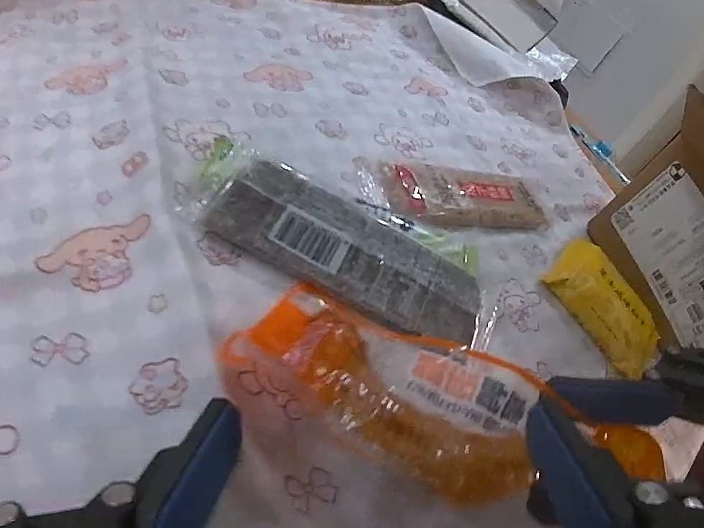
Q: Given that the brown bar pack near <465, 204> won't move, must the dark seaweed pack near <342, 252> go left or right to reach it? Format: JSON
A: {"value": "right"}
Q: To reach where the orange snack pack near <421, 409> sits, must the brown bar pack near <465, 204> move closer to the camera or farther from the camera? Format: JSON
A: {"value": "closer"}
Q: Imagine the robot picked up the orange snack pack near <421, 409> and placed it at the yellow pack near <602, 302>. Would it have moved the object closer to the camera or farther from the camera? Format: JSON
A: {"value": "farther"}
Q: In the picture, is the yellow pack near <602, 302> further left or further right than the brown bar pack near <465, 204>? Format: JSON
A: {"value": "right"}
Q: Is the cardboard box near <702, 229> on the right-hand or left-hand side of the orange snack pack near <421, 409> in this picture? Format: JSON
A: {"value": "right"}
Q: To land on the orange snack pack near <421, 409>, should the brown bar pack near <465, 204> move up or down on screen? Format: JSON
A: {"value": "down"}
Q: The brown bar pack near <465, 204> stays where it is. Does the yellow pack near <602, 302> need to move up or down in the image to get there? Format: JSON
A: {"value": "up"}
